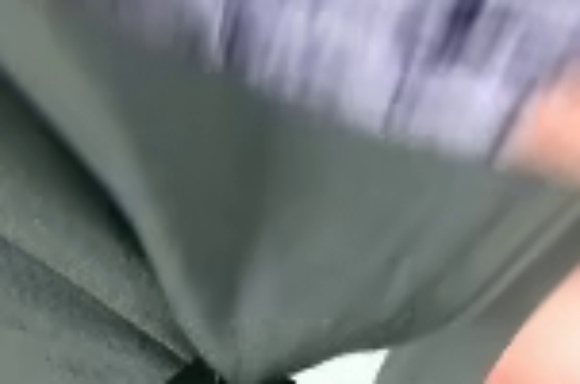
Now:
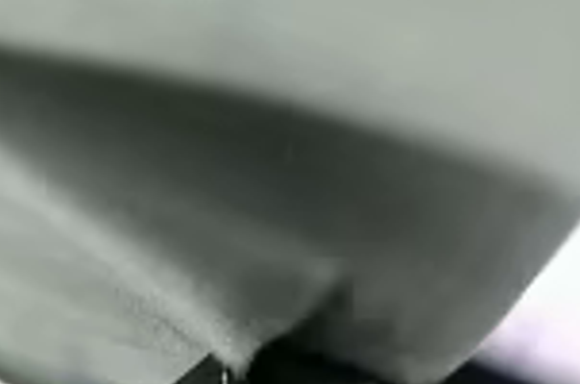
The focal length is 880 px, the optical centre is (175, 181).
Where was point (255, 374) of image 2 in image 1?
on the gripper
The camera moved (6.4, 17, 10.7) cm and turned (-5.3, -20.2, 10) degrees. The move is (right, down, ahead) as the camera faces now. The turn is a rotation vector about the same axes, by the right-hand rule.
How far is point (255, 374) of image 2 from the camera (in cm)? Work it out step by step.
In image 1: it moves with the camera, so can't triangulate
Depth ≈ 17.6 cm
